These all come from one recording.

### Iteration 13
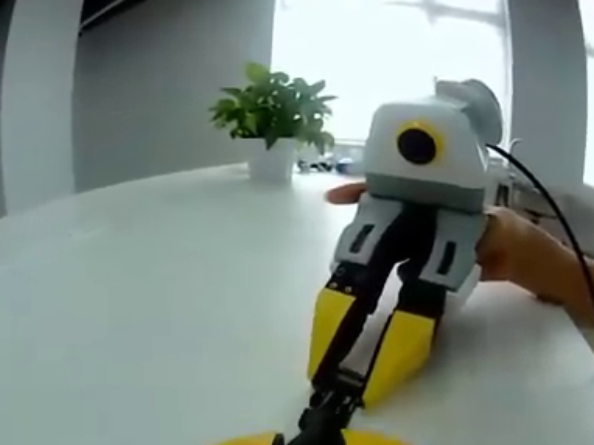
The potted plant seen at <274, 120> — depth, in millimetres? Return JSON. {"estimate_mm": 922}
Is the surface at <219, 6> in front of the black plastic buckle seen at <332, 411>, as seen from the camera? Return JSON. {"estimate": false}
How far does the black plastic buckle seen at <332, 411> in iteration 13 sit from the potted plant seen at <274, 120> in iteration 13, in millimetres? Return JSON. {"estimate_mm": 887}
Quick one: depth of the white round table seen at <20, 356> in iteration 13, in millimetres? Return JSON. {"estimate_mm": 141}

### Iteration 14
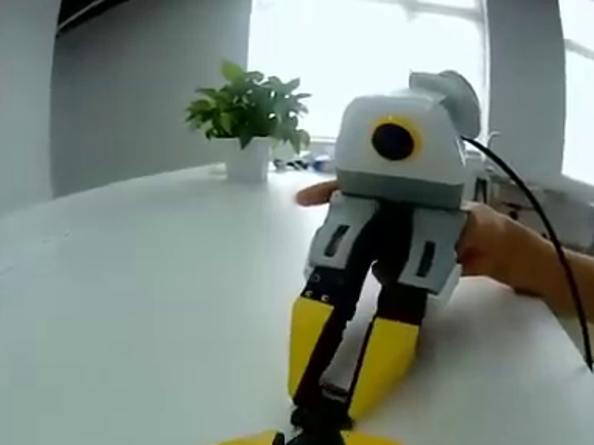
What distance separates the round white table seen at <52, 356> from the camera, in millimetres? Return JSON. {"estimate_mm": 149}
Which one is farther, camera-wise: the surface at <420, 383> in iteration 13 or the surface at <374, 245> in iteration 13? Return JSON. {"estimate": "surface at <374, 245> in iteration 13"}
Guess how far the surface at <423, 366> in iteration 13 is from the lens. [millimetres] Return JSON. {"estimate_mm": 162}
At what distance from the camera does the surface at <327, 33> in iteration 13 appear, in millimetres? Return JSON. {"estimate_mm": 2247}
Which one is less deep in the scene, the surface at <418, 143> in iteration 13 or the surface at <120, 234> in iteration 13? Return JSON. {"estimate": "surface at <418, 143> in iteration 13"}
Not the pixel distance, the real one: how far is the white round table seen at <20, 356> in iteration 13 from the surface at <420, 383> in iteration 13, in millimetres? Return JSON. {"estimate_mm": 245}
